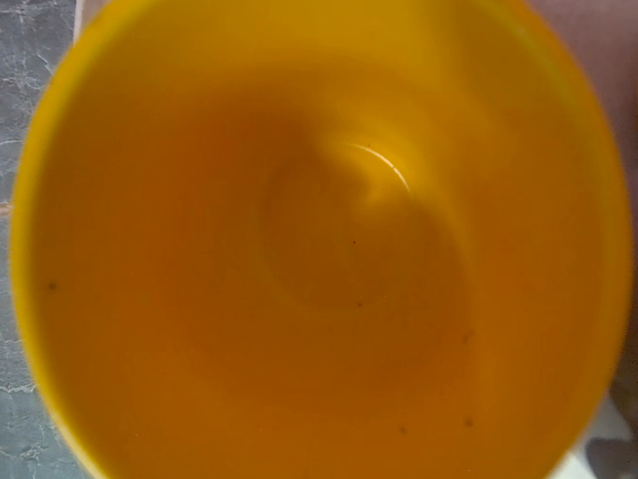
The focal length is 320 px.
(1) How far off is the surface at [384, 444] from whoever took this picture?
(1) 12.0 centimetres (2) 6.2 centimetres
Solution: 2
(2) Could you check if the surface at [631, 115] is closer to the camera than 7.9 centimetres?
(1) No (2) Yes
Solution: 1
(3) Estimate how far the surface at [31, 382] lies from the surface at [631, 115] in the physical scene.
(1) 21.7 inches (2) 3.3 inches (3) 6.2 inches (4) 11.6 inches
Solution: 4
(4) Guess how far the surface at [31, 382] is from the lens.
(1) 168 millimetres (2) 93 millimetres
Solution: 1
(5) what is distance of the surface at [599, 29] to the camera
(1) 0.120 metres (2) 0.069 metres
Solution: 1
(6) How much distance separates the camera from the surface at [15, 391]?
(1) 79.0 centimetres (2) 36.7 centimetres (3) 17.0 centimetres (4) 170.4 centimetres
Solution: 3
